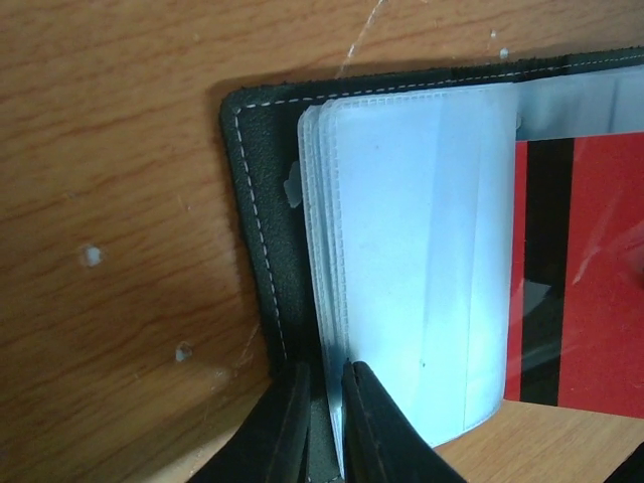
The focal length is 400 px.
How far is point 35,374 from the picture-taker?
73 millimetres

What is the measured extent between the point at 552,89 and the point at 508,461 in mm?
135

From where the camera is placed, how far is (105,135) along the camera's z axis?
0.230ft

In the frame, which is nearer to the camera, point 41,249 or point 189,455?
point 41,249

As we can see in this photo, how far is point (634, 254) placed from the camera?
99 millimetres

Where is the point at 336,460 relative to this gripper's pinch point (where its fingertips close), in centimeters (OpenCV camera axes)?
(0.3, 2.3, 0.8)

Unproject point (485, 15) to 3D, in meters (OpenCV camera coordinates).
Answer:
(0.044, -0.060, 0.102)

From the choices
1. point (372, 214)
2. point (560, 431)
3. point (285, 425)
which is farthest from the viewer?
point (560, 431)

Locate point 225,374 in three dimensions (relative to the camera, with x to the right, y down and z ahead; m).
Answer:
(-0.021, 0.030, 0.090)

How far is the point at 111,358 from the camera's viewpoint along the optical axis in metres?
0.078

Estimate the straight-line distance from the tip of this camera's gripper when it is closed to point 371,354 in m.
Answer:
0.014

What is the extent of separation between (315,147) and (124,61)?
0.038m

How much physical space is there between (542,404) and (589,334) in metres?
0.026

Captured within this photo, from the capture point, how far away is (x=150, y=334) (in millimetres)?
81

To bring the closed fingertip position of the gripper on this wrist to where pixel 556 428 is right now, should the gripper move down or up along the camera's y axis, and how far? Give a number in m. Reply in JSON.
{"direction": "down", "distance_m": 0.043}

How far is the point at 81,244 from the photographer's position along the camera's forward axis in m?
0.072

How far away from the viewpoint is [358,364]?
0.088m

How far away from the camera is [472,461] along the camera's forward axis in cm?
14.1

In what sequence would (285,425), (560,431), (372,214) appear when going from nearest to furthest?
(285,425), (372,214), (560,431)

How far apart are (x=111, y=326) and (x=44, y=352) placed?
0.012m

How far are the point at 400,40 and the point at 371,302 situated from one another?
0.062 m

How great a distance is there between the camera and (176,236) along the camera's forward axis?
0.261ft

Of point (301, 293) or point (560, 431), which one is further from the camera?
point (560, 431)

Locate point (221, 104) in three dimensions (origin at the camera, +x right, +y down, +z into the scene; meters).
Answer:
(-0.019, -0.027, 0.077)

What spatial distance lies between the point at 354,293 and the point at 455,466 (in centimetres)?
9.0

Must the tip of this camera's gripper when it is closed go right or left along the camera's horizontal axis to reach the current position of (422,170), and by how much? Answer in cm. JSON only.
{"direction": "right", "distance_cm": 2.2}

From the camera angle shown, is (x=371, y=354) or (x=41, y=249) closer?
(x=41, y=249)
